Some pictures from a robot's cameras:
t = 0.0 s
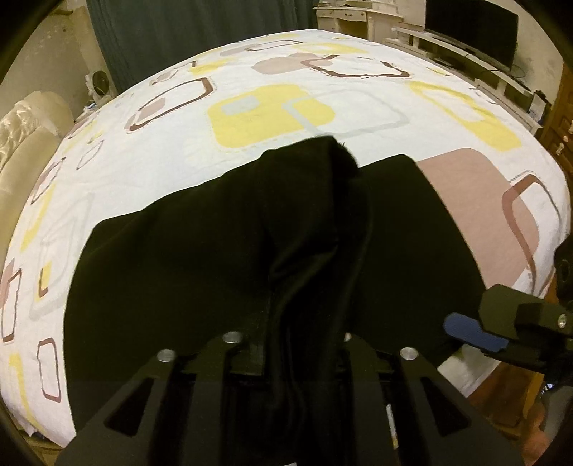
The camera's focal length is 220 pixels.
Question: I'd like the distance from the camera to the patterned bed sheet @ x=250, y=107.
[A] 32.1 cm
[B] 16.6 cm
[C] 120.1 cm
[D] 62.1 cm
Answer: A

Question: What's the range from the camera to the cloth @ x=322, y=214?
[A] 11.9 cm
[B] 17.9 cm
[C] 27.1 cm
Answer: A

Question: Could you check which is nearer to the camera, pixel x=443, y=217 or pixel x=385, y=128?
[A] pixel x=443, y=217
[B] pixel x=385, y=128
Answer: A

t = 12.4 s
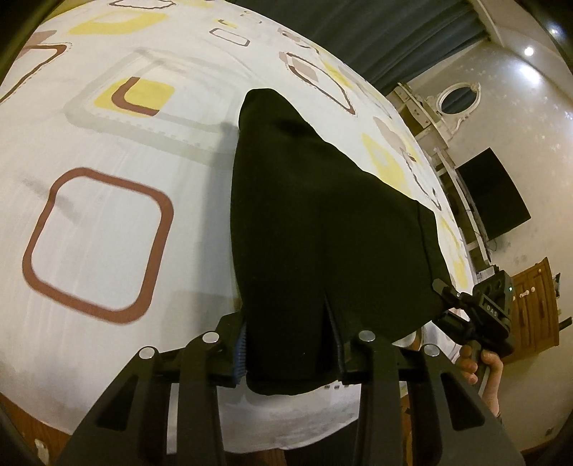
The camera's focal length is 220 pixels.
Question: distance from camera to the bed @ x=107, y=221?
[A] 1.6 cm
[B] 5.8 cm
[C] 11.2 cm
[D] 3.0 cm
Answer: C

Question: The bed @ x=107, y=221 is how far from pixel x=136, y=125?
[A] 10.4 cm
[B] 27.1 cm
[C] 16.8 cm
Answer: A

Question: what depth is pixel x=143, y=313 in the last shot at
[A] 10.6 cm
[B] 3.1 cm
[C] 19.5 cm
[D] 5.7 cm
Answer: A

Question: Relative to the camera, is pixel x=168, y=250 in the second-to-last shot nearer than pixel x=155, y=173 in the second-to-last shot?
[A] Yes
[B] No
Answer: A

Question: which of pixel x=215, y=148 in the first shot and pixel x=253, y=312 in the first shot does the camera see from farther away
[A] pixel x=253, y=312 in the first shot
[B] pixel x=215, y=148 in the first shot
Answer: B

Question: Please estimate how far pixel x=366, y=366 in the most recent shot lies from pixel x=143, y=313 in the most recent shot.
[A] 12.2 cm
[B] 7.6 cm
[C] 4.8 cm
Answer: A

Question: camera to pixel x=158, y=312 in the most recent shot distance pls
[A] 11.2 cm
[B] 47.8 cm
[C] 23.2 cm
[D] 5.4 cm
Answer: A

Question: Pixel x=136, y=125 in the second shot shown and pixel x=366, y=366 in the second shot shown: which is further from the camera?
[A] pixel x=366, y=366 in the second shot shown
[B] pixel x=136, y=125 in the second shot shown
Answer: B

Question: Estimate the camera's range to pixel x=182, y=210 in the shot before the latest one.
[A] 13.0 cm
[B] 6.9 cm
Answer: A

